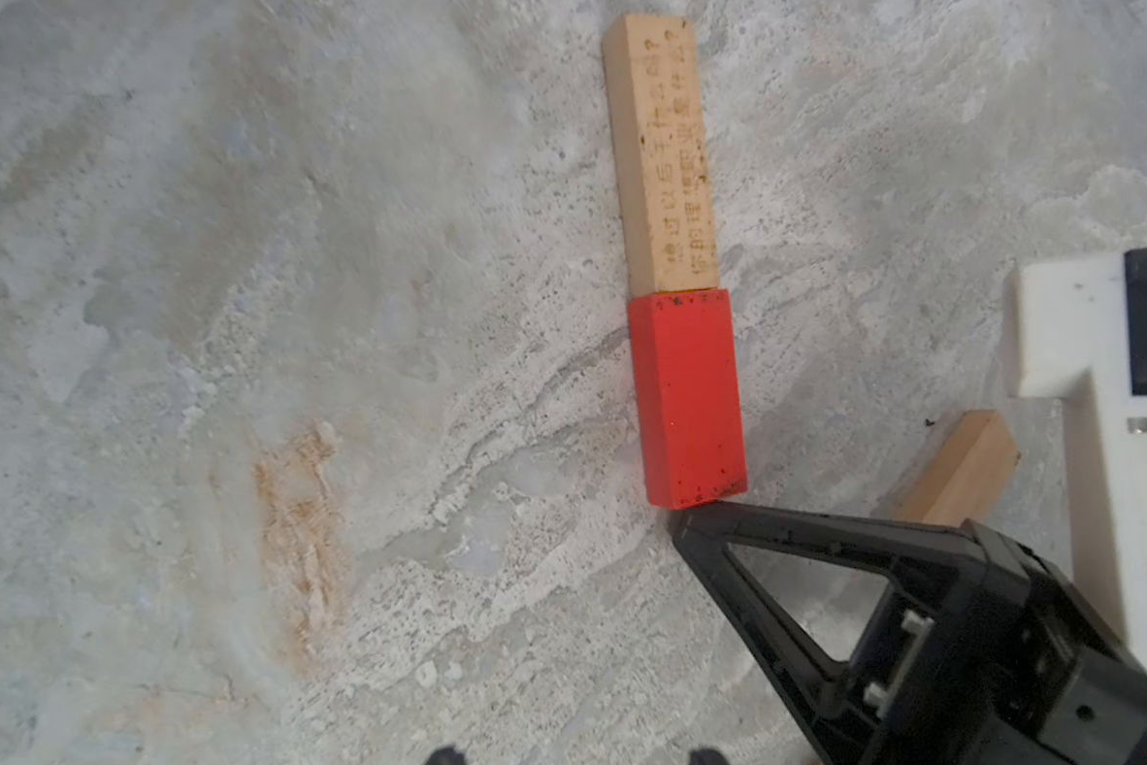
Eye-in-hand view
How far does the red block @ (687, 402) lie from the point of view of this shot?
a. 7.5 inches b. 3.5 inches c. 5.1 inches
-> a
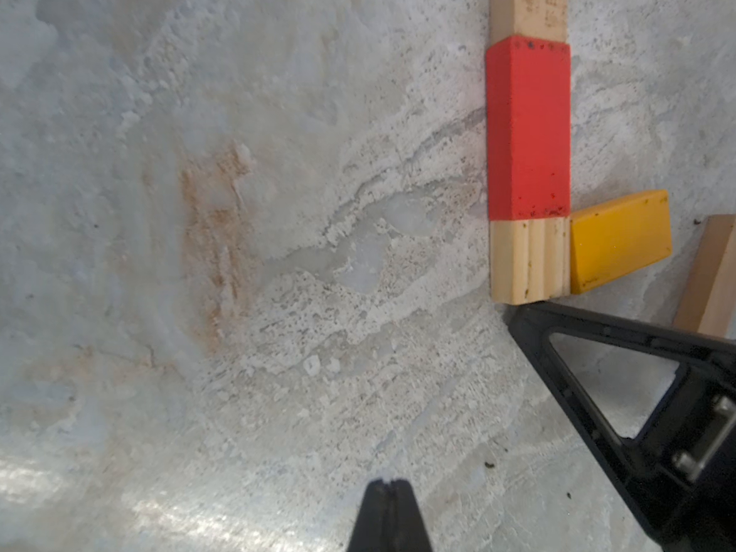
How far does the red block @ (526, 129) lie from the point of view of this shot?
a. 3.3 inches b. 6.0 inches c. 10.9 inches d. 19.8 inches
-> b
